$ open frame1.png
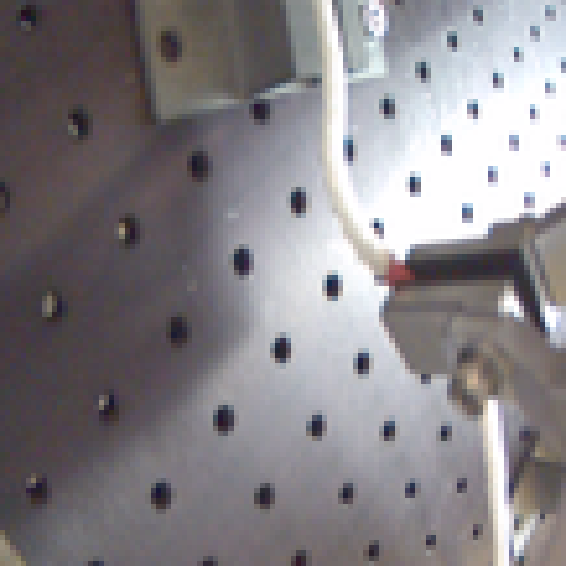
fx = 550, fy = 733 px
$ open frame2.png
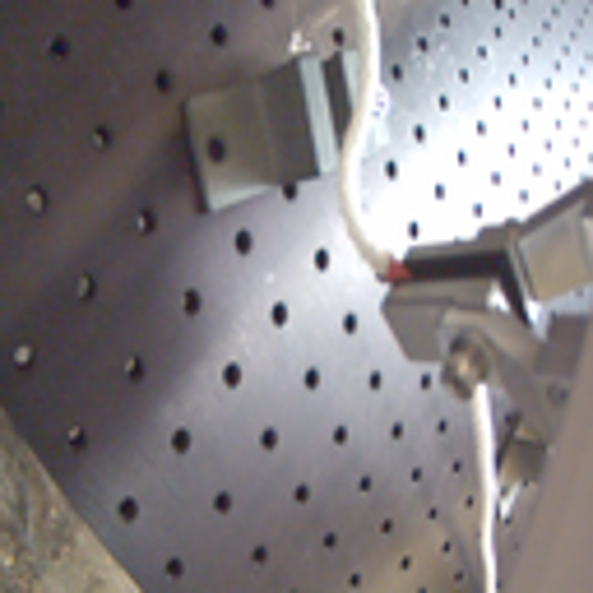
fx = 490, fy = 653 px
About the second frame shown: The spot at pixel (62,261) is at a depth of 5in.
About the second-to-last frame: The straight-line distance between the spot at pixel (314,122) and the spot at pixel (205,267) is 2in.
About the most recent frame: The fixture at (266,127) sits 7in from the camera.
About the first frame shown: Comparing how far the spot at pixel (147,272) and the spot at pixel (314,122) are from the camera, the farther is the spot at pixel (314,122).
